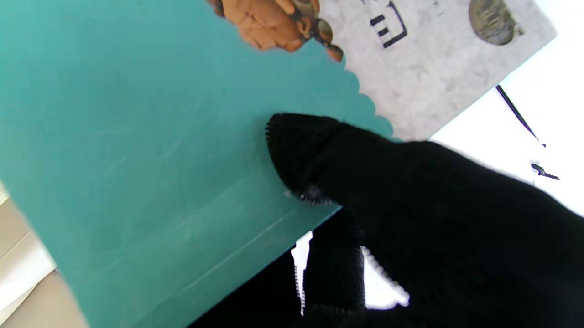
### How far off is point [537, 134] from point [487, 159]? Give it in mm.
404

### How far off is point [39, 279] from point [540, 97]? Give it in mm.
1564

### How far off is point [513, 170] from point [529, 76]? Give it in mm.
370

